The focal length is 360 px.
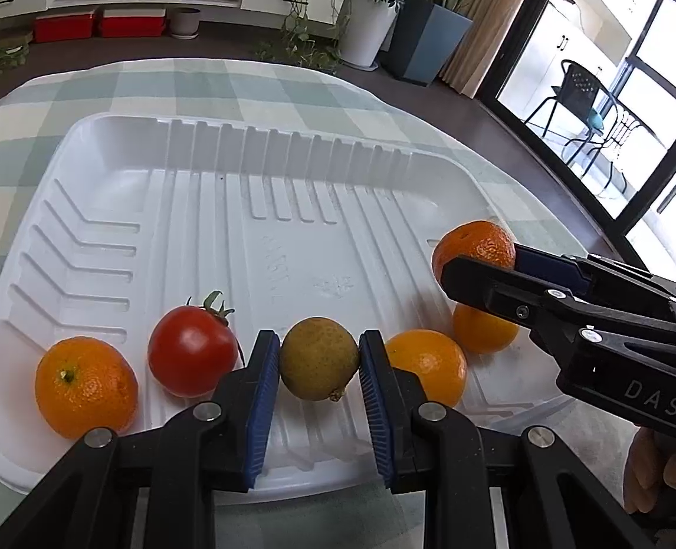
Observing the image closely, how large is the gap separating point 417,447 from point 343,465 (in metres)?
0.050

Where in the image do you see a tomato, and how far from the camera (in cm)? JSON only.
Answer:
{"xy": [192, 359], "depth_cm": 11.6}

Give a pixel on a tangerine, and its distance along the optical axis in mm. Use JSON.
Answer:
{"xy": [475, 247], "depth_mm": 154}

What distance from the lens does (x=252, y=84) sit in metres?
0.329

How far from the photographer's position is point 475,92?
7.346 ft

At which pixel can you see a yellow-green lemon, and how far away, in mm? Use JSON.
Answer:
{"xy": [320, 366], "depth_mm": 111}

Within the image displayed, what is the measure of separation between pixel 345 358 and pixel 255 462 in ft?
0.158

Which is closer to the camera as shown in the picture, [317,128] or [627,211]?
[317,128]

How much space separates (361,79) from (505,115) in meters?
1.230

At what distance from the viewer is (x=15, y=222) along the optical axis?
0.144 meters

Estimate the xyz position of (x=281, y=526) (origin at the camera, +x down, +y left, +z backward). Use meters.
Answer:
(0.096, 0.020, -0.114)

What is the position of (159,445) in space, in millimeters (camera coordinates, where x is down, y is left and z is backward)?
(36, 36, -63)

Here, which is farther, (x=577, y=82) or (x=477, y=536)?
(x=577, y=82)

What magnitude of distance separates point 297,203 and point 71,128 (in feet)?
0.506

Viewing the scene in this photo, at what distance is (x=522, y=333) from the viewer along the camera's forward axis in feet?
0.694

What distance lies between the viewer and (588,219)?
186.6 cm

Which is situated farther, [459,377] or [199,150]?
[199,150]

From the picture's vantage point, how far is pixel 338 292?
0.195m

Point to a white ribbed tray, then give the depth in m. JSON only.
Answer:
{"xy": [236, 203], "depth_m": 0.212}

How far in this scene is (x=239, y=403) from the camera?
8.3 cm

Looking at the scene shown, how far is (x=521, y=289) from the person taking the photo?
124mm
